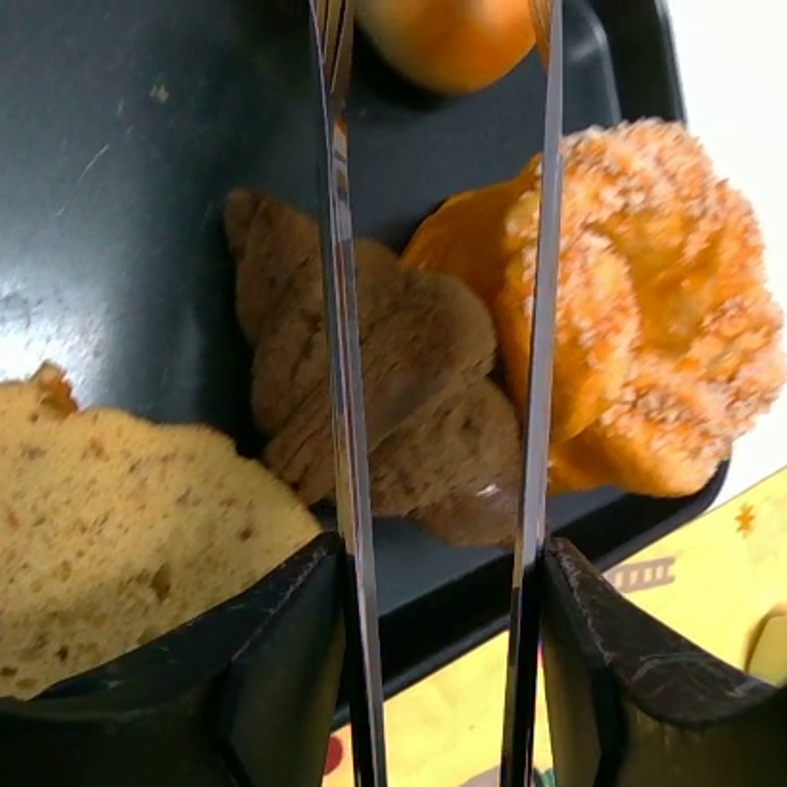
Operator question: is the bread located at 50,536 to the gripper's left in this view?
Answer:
yep
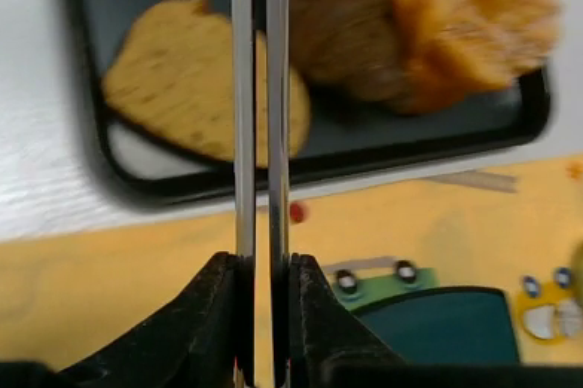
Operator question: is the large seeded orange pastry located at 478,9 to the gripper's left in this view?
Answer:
nope
